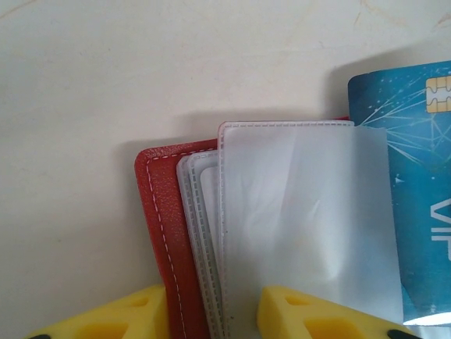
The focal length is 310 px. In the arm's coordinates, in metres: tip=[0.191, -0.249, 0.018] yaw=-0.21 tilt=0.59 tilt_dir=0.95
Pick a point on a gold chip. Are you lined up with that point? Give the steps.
Gold chip: pixel (441, 94)
Spot straight below the gripper: (217, 301)
Offset right in the image: about 0.066 m
Offset up in the image: about 0.062 m
Image right, in the arm's axes = (cos(yaw), sin(yaw)) = (cos(-0.21), sin(-0.21)) = (0.978, -0.208)
Image up, in the arm's axes = (-sin(yaw), cos(yaw)) = (0.208, 0.978)
Move = offset right * image right + offset up * image up = 0.066 * (0.978, -0.208) + 0.062 * (0.208, 0.978) = (0.077, 0.047) m
Goal = tip + move = (0.191, -0.249) + (0.077, 0.047) = (0.268, -0.202) m
Length of the move = sqrt(0.077^2 + 0.047^2) = 0.090 m
Lined up (within 0.02 m)? 0.090 >= 0.02, so no
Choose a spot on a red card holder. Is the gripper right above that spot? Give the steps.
Red card holder: pixel (161, 234)
Spot straight below the gripper: (217, 301)
Offset right in the image: about -0.017 m
Offset up in the image: about 0.021 m
Image right, in the arm's axes = (cos(yaw), sin(yaw)) = (cos(-0.21), sin(-0.21)) = (0.978, -0.208)
Image up, in the arm's axes = (-sin(yaw), cos(yaw)) = (0.208, 0.978)
Move = offset right * image right + offset up * image up = -0.017 * (0.978, -0.208) + 0.021 * (0.208, 0.978) = (-0.012, 0.024) m
Goal = tip + move = (0.191, -0.249) + (-0.012, 0.024) = (0.179, -0.225) m
Length of the move = sqrt((-0.012)^2 + 0.024^2) = 0.027 m
Lined up (within 0.02 m)? 0.027 >= 0.02, so no
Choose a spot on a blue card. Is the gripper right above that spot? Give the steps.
Blue card: pixel (419, 195)
Spot straight below the gripper: (217, 301)
Offset right in the image: about 0.061 m
Offset up in the image: about 0.031 m
Image right, in the arm's axes = (cos(yaw), sin(yaw)) = (cos(-0.21), sin(-0.21)) = (0.978, -0.208)
Image up, in the arm's axes = (-sin(yaw), cos(yaw)) = (0.208, 0.978)
Move = offset right * image right + offset up * image up = 0.061 * (0.978, -0.208) + 0.031 * (0.208, 0.978) = (0.066, 0.018) m
Goal = tip + move = (0.191, -0.249) + (0.066, 0.018) = (0.257, -0.231) m
Length of the move = sqrt(0.066^2 + 0.018^2) = 0.068 m
Lined up (within 0.02 m)? 0.068 >= 0.02, so no
